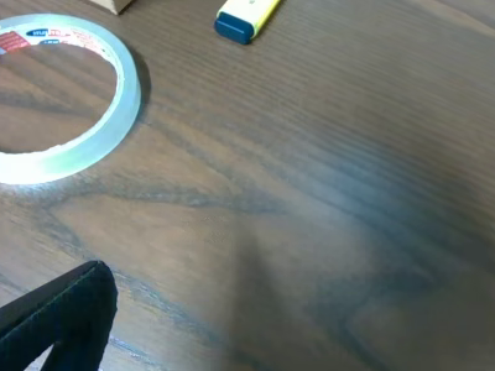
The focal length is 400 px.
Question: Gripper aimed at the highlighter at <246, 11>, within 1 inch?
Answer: No

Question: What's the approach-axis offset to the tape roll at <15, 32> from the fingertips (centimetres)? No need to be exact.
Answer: 14 centimetres

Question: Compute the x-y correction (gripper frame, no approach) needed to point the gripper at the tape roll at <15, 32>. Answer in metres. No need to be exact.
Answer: 0.15 metres to the left; 0.04 metres up

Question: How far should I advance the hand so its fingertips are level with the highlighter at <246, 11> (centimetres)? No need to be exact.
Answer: 18 centimetres

